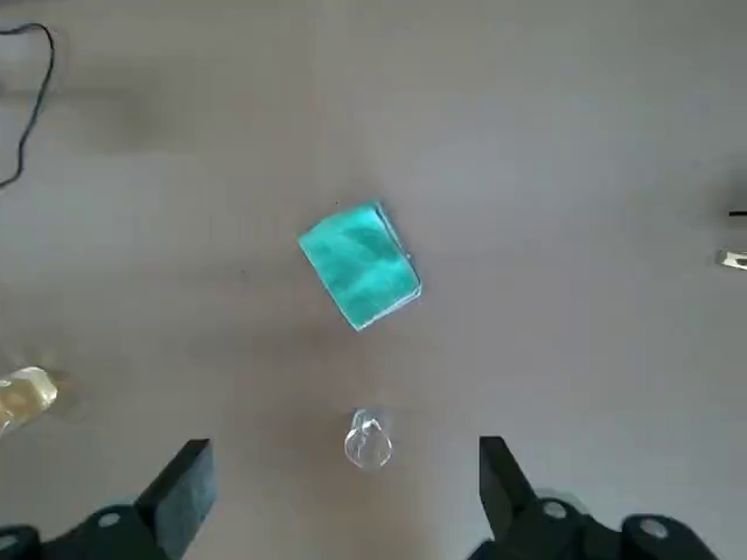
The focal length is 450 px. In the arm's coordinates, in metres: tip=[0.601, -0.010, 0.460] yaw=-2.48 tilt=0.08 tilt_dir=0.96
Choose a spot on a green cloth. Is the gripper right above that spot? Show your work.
Green cloth: pixel (356, 253)
Where the gripper would land: (394, 276)
Offset right in the picture ≈ -0.049 m
Offset up in the picture ≈ 0.031 m
Picture right, in the arm's axes = (cos(yaw), sin(yaw)) = (cos(-2.48), sin(-2.48)) = (-0.789, -0.614)
Picture up, in the arm's axes = (-sin(yaw), cos(yaw)) = (0.614, -0.789)
Move = offset right × picture right + offset up × picture up = -0.049 × (-0.789, -0.614) + 0.031 × (0.614, -0.789) = (0.058, 0.006) m
Target = tip + move = (0.601, -0.010) + (0.058, 0.006) = (0.659, -0.004) m
Length of the move = √(0.058² + 0.006²) = 0.058 m
Lined up (within 0.02 m)? 0.058 ≥ 0.02, so no
